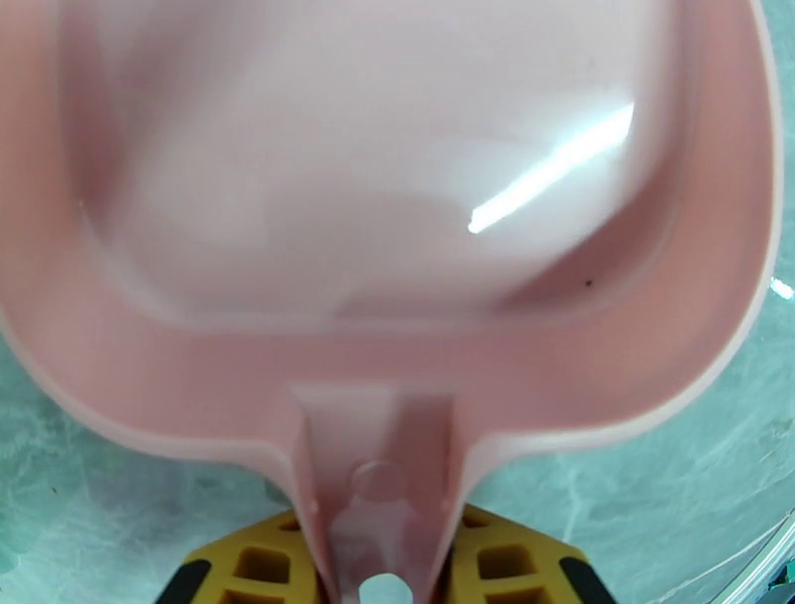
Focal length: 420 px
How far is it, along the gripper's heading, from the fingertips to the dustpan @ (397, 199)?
0.015 meters.
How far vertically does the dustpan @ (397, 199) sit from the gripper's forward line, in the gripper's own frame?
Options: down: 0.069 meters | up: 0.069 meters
up: 0.069 meters
